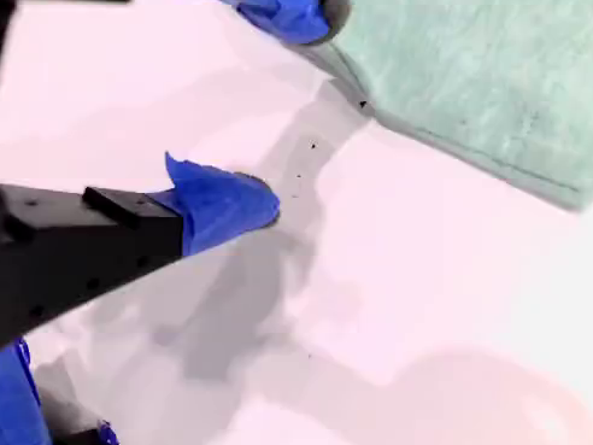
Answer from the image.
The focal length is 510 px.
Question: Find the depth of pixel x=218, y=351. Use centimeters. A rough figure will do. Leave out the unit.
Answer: 15

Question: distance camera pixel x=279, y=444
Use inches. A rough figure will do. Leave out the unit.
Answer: 6

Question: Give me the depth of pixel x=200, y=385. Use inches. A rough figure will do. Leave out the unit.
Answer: 6

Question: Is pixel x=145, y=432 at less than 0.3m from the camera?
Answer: Yes

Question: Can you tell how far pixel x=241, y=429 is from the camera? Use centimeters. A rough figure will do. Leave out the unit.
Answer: 14

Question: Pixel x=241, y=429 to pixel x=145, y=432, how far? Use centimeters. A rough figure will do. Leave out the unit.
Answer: 3

